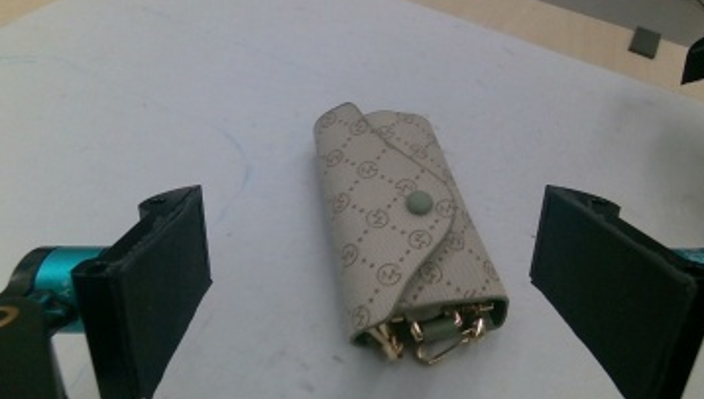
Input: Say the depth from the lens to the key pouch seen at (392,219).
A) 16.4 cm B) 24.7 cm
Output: A)
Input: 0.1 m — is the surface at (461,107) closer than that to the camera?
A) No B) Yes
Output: A)
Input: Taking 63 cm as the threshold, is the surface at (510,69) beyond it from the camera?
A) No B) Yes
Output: A)
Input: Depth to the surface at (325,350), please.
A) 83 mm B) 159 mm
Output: B)
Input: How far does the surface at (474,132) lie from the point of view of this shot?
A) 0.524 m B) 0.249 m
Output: B)
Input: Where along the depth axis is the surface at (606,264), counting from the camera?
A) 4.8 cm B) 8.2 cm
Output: B)
